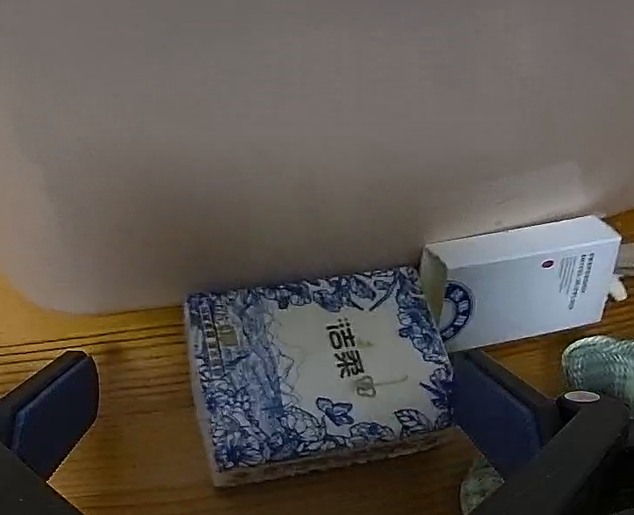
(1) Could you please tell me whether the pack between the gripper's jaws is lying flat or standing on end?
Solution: The pack is lying flat.
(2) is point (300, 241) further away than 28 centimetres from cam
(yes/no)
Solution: No.
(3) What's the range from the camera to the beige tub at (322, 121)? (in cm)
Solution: 11.5 centimetres.
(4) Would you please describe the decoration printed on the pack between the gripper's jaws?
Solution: Blue flowers, leaves and a butterfly
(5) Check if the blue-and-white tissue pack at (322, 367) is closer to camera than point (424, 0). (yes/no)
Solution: No.
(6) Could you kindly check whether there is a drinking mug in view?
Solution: No, there isn't.
